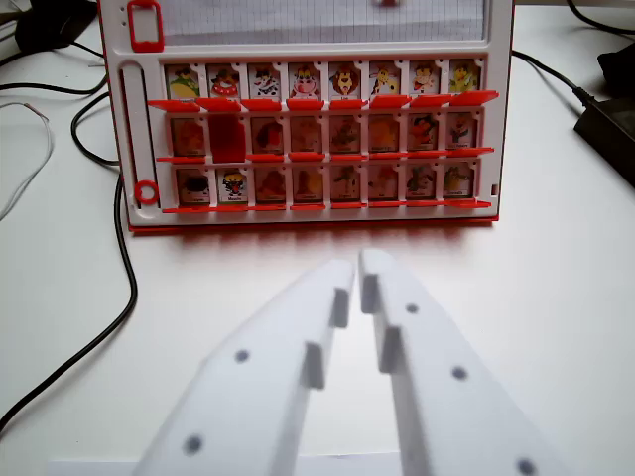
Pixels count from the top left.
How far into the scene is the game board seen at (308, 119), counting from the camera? Approx. 27.4 centimeters.
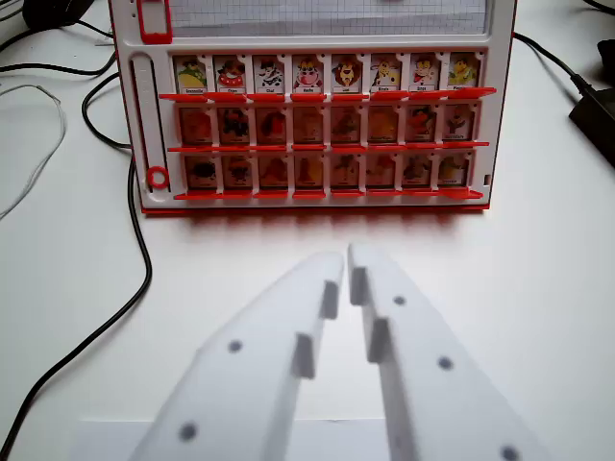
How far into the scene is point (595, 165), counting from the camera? Approx. 32.5 centimeters.
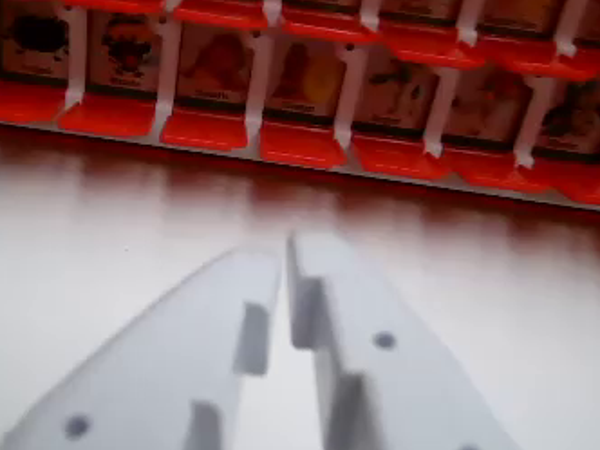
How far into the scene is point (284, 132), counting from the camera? Approx. 21.3 centimeters.
